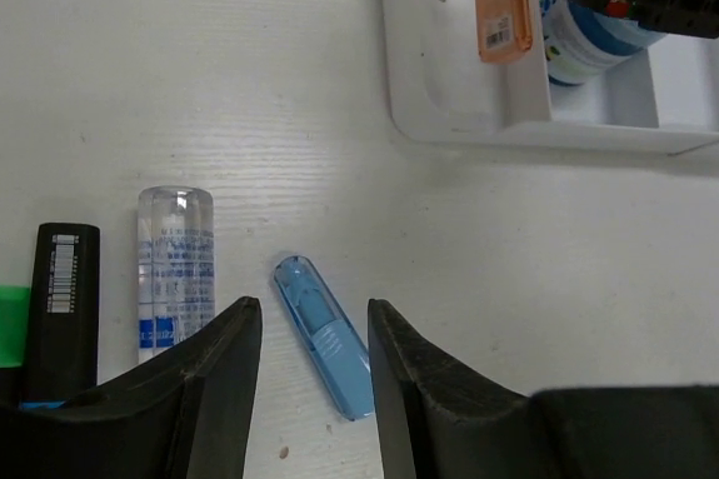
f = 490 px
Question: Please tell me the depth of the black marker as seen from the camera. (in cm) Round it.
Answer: The camera sees the black marker at a depth of 20 cm.

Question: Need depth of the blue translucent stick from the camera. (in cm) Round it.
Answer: The estimated depth of the blue translucent stick from the camera is 23 cm.

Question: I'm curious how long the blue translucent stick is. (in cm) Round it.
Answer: In the real world, the longest dimension of the blue translucent stick is about 9 cm.

